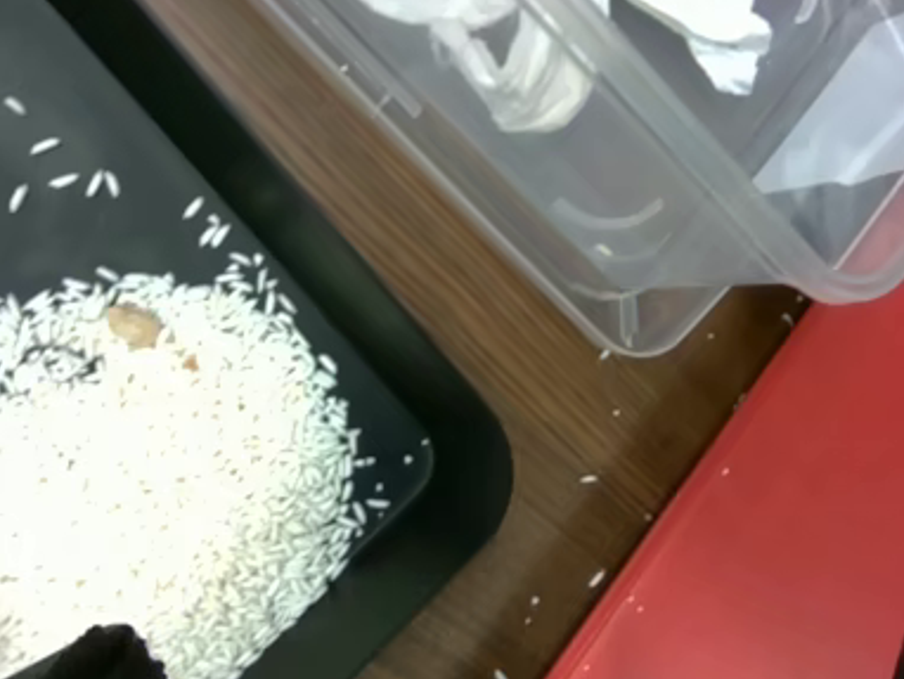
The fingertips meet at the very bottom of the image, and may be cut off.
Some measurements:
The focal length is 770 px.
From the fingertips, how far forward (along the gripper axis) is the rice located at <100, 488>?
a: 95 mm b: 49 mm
a: 95 mm
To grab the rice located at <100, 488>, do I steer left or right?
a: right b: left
b: left
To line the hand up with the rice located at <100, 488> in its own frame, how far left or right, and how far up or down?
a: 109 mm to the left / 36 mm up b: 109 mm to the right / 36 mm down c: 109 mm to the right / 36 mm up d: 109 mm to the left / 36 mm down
d: 109 mm to the left / 36 mm down
